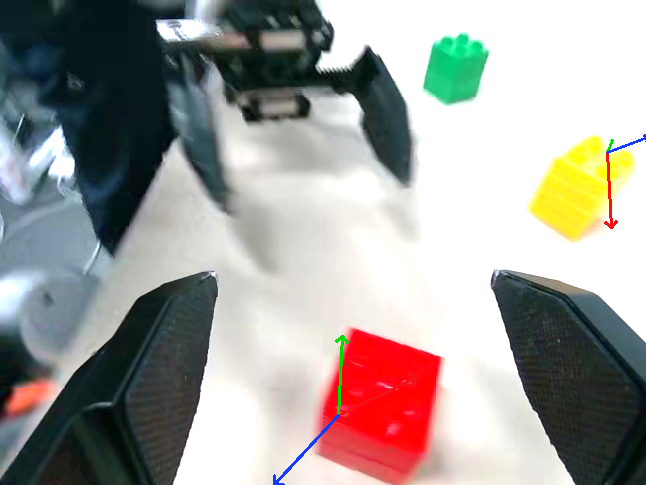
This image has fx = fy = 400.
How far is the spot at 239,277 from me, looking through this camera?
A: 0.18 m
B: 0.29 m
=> A
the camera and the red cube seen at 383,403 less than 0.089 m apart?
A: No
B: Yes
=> A
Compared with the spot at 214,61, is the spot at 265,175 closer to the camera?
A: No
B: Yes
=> A
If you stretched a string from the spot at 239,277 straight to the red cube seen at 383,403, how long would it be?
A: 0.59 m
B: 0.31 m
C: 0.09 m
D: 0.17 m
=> C
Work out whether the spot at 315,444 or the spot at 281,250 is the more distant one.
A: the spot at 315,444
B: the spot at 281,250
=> B
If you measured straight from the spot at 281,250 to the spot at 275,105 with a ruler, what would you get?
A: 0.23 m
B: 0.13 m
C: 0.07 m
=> C
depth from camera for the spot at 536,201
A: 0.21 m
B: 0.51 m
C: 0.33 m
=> A
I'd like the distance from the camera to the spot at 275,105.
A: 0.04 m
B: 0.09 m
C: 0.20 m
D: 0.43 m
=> C
